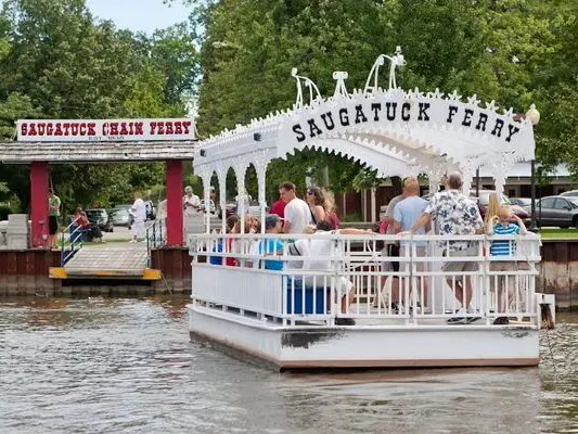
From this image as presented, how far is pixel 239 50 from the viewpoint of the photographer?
62.9 m

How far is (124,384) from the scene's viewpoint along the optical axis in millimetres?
20385

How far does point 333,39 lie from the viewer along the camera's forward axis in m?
52.9

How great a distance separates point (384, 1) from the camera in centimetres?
4933

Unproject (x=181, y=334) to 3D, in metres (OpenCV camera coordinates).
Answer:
(-1.86, 2.03, 28.81)

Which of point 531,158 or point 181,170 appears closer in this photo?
point 531,158

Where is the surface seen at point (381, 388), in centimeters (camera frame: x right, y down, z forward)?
(106, 197, 1910)

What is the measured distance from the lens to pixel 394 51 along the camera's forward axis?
156ft

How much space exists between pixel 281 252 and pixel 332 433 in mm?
5553

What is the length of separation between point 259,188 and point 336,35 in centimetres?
3106

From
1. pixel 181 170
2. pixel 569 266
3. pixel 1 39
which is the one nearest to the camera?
pixel 569 266

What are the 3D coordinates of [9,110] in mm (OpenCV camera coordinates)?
(-11105, -4240, 66180)

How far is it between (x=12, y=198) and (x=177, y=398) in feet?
183

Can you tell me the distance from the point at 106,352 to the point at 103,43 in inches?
2163

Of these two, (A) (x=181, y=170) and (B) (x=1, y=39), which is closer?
(A) (x=181, y=170)

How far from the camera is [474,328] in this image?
67.0 feet

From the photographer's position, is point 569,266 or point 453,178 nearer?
point 453,178

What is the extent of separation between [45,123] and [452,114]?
26.3 metres

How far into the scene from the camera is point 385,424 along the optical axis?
16558 millimetres

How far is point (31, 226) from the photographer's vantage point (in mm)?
44972

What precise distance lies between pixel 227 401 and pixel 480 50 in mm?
32599

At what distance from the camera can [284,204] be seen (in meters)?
24.6

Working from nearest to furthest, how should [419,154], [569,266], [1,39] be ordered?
[419,154], [569,266], [1,39]
